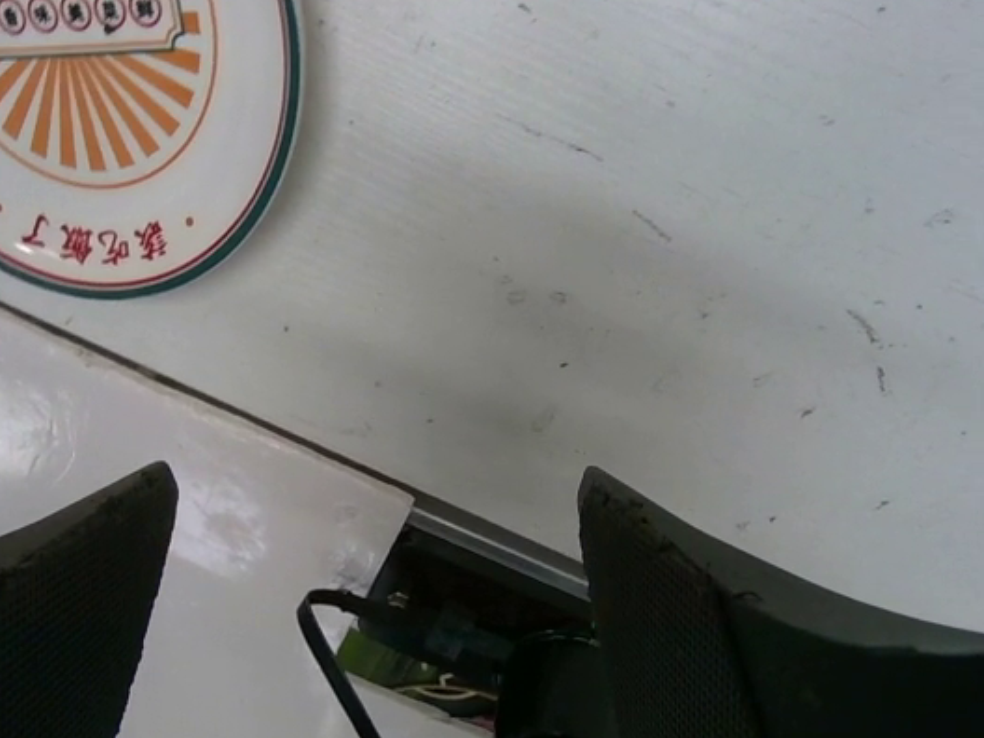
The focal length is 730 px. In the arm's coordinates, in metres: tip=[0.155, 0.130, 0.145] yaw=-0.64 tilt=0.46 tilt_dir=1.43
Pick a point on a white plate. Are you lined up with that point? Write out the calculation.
White plate: at (82, 105)
Going straight down, the gripper lands at: (475, 275)
Error right in the image ≈ -0.146 m
Error up in the image ≈ 0.055 m
Image right, in the arm's axes = (cos(yaw), sin(yaw)) = (cos(-0.64), sin(-0.64)) = (0.802, -0.597)
Image up, in the arm's axes = (-sin(yaw), cos(yaw)) = (0.597, 0.802)
Move = error right × image right + error up × image up = -0.146 × (0.802, -0.597) + 0.055 × (0.597, 0.802) = (-0.084, 0.131) m
Target = tip + move = (0.155, 0.130) + (-0.084, 0.131) = (0.071, 0.261) m
Distance to move = √((-0.084)² + 0.131²) = 0.156 m
Lined up (within 0.02 m)? 0.156 ≥ 0.02, so no
